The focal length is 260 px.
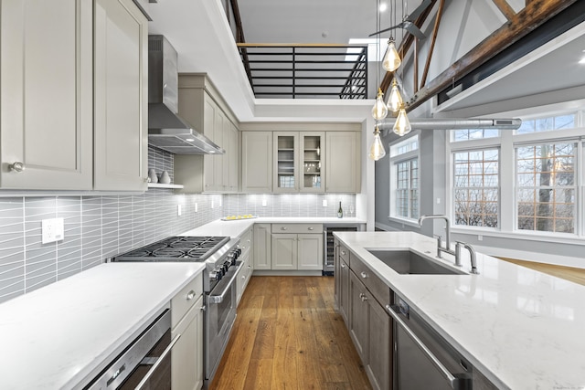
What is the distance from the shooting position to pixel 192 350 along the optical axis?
1.55 m

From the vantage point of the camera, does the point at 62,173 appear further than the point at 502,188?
No

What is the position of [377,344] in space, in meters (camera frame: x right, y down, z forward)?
(0.54, 0.94, 1.63)

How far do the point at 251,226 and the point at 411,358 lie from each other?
3081mm

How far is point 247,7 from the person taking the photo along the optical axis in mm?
4195

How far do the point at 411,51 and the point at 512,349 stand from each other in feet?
23.1

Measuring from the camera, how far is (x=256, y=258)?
13.9 ft

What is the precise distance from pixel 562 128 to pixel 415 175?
2.73 m

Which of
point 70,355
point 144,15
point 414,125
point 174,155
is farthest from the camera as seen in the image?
point 414,125

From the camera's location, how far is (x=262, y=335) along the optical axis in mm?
2555

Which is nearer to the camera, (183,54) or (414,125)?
(183,54)

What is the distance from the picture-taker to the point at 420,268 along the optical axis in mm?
2039

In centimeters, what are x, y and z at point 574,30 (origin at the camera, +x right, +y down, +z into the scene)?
(293, -171, 270)

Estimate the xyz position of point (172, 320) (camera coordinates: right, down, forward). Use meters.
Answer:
(-0.59, 0.61, 1.27)

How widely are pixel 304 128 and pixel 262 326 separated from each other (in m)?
3.12

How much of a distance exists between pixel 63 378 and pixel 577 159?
23.7 feet

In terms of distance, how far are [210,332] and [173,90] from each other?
1834mm

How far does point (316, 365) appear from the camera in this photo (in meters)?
2.13

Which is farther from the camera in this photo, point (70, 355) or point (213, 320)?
point (213, 320)

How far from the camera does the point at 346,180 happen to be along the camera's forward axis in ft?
14.8

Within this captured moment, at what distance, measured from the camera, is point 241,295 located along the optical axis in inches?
131

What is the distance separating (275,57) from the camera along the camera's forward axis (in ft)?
15.9

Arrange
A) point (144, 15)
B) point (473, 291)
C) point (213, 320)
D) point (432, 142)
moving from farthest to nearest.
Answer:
point (432, 142) → point (213, 320) → point (144, 15) → point (473, 291)
